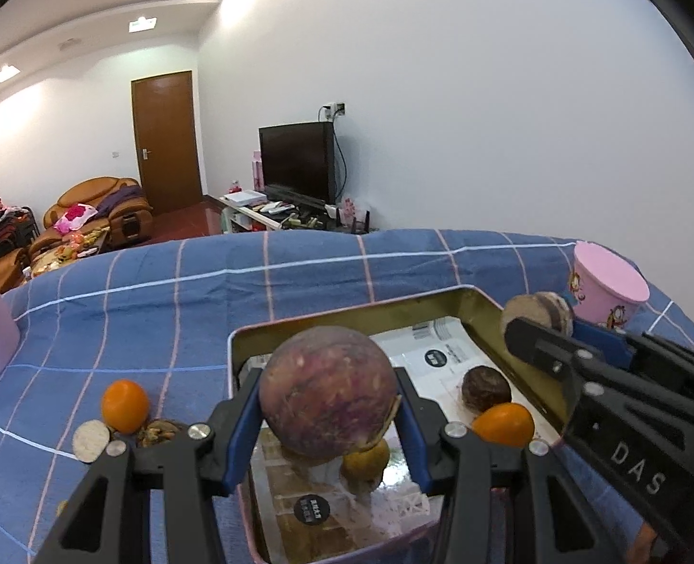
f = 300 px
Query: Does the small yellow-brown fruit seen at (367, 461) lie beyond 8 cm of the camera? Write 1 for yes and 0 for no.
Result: 1
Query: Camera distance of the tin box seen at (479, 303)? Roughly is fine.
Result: 23 cm
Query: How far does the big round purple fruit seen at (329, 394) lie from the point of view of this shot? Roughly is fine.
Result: 8 cm
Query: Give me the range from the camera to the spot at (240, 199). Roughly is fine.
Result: 190 cm
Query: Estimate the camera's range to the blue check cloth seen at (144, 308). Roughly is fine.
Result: 23 cm
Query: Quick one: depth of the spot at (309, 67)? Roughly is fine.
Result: 145 cm
